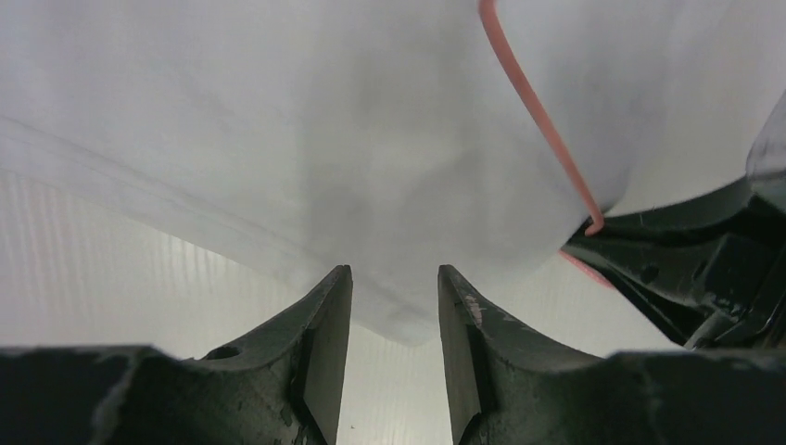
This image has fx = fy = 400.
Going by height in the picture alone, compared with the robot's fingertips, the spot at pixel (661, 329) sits lower.
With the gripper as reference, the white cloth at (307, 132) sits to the left.
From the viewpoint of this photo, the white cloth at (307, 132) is 0.19 m away.
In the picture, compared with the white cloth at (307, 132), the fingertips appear lower.
